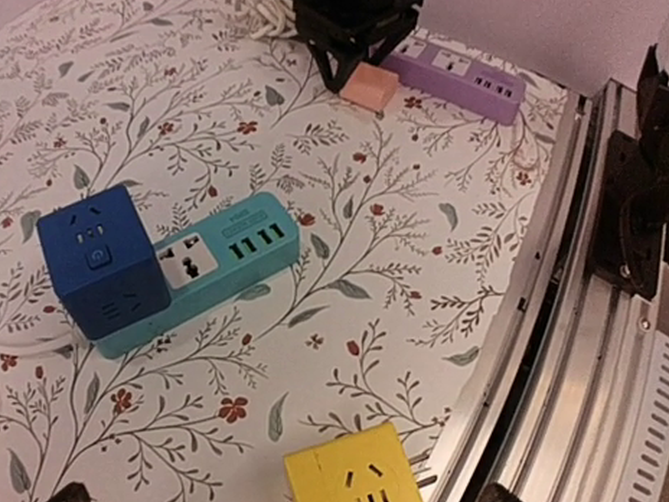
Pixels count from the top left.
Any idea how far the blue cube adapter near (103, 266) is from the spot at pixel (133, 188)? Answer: 16.3 cm
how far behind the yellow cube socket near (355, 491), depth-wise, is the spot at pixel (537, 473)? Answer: 6.2 cm
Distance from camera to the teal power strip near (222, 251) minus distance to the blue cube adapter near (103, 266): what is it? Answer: 8.1 cm
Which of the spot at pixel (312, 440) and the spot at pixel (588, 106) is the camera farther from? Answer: The spot at pixel (588, 106)
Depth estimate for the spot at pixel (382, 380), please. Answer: 30.9 cm
